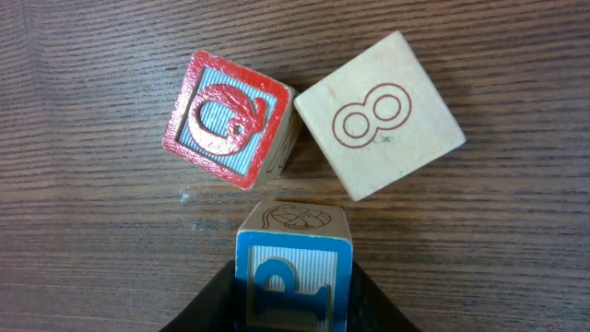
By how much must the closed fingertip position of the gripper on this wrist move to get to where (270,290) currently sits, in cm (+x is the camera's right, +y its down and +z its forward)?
(-0.5, -0.3, -1.9)

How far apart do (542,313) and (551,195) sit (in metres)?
0.04

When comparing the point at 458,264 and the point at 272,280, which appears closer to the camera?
the point at 272,280

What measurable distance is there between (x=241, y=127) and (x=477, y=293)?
0.09 metres

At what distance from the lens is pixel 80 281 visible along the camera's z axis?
0.14 meters

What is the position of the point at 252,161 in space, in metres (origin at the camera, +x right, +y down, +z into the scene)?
(-0.010, -0.001, 0.078)

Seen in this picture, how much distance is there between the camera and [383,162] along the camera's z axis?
0.07m

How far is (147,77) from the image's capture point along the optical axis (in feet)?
0.38

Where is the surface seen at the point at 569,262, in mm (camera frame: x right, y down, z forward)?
(85, 30, 91)

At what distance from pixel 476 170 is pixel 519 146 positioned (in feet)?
0.05

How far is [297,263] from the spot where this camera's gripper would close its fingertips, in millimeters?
22

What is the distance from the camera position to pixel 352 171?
73 millimetres

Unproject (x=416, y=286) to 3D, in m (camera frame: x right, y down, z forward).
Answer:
(0.043, 0.042, 0.102)

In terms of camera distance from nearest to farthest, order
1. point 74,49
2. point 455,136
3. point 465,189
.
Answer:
point 455,136 → point 465,189 → point 74,49

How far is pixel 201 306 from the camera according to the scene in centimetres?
6.4

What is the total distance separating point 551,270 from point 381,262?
0.05 meters

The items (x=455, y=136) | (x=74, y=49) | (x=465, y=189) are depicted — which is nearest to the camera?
(x=455, y=136)

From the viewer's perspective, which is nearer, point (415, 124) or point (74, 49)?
point (415, 124)

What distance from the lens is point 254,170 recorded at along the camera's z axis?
78mm

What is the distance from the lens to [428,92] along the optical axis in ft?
0.22

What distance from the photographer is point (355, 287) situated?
75 millimetres

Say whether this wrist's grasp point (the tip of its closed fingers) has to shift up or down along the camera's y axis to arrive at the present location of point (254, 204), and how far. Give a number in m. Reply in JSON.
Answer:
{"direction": "up", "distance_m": 0.020}

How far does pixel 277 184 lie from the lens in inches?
4.29

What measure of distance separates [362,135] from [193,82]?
4.6 centimetres

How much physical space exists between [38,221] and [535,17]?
0.678 ft

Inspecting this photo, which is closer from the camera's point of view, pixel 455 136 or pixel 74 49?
pixel 455 136

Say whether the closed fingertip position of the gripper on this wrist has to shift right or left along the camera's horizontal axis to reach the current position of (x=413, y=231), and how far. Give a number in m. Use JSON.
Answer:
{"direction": "right", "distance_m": 0.041}
